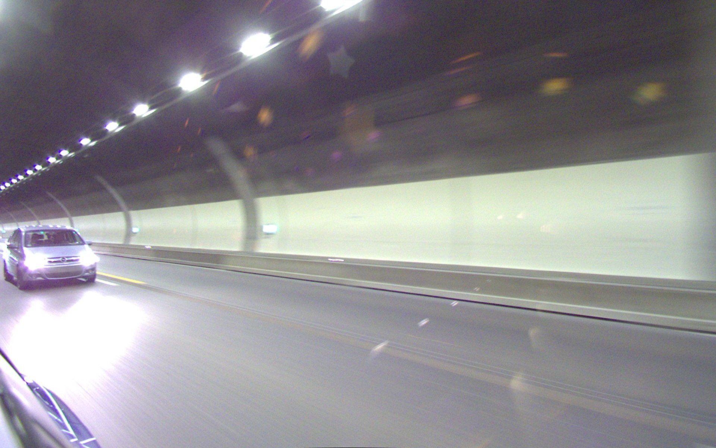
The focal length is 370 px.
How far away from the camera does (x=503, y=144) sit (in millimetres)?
11408

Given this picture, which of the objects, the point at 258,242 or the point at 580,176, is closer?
the point at 580,176

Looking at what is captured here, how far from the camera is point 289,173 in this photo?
711 inches

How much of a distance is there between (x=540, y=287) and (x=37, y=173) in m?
47.6

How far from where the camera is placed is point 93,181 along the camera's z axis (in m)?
34.0

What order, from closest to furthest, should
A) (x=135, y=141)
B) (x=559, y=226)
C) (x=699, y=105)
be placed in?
(x=699, y=105), (x=559, y=226), (x=135, y=141)

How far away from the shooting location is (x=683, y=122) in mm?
8747

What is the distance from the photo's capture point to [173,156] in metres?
22.9

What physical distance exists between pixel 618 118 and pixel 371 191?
337 inches

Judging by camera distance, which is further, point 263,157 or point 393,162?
point 263,157

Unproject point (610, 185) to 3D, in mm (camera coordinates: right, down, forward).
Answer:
(7013, -986, 10118)

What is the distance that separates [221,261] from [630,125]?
12761mm

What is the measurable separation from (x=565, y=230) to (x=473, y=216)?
2850mm

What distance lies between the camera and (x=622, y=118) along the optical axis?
9422 millimetres

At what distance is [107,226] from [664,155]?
43914 mm

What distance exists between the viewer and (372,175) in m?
15.1

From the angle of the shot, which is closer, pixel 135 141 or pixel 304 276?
pixel 304 276

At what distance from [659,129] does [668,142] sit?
38 cm

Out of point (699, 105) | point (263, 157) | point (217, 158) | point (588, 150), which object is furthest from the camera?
point (217, 158)

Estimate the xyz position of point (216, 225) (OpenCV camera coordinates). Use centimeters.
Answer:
(-882, 17, 2409)

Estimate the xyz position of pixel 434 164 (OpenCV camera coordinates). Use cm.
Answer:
(292, -201, 1320)

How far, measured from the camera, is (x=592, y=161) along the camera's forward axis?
10.2 m

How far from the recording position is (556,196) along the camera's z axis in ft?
36.1
